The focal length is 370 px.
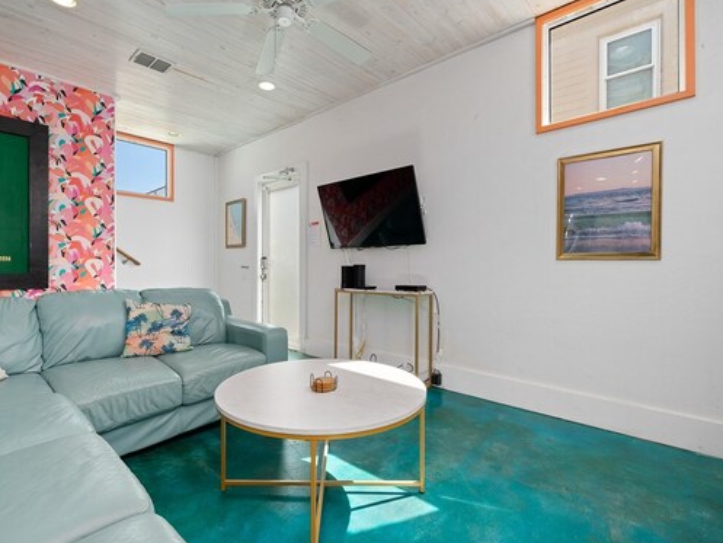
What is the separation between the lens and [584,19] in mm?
2509

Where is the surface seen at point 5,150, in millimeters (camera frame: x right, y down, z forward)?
(-2904, -983, 2892)

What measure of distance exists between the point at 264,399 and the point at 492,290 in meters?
1.98

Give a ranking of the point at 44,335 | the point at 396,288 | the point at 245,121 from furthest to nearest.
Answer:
1. the point at 245,121
2. the point at 396,288
3. the point at 44,335

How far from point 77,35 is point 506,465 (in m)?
3.97

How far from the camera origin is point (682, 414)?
2.20 m

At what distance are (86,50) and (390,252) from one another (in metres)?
2.95

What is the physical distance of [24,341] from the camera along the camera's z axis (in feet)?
6.59

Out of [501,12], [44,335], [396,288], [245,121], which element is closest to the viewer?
[44,335]

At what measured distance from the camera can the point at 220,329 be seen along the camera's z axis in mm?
2818

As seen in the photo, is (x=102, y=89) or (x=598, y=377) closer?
(x=598, y=377)

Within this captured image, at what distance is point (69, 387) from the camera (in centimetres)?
177

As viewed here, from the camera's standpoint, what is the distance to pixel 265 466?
6.18ft

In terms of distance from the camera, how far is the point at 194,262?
5236 mm

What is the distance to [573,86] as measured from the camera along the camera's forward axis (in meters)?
2.58

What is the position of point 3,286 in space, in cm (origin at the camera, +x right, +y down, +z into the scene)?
(-291, 12, 290)

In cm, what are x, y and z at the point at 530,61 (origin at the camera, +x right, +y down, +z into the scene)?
(118, -148, 267)

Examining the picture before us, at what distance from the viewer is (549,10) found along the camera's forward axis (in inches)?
99.5

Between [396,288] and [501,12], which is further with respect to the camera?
[396,288]

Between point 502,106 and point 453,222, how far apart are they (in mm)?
910

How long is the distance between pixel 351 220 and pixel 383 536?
2626mm

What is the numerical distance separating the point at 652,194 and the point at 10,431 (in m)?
3.26

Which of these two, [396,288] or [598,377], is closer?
[598,377]
